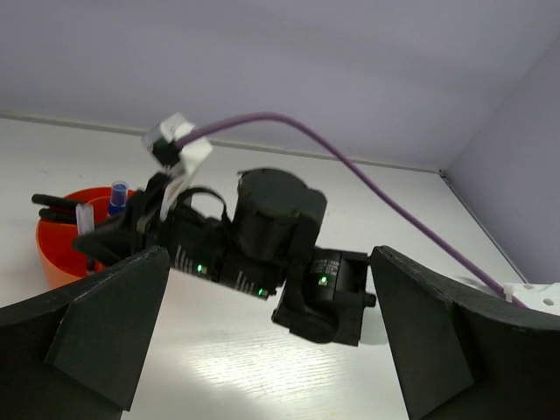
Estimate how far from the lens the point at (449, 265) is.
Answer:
About 72.5 centimetres.
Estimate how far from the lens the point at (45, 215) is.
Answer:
About 37.5 centimetres.
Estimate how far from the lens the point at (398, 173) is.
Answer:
About 92.9 centimetres.
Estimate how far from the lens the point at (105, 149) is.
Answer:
About 62.8 centimetres.
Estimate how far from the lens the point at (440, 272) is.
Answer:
About 69.9 centimetres.
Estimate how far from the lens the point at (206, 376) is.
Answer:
About 41.7 centimetres.
